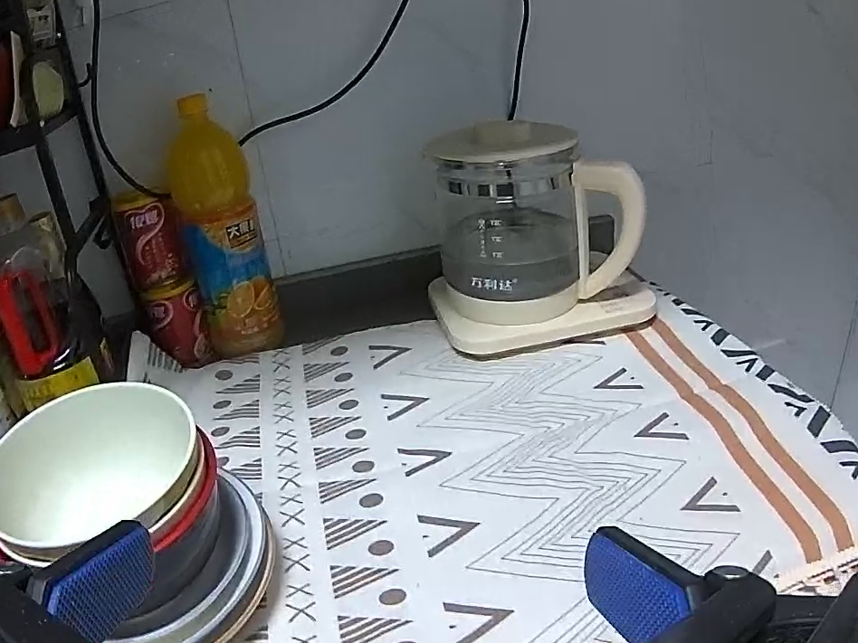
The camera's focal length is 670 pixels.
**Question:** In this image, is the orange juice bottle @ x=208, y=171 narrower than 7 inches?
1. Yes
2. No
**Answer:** 1

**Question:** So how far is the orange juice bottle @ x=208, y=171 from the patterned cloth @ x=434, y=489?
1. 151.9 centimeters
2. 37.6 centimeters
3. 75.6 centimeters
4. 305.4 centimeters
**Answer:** 2

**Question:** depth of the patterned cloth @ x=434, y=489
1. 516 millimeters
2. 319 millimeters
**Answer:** 1

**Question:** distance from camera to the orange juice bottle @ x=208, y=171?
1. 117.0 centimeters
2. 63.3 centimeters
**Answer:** 2

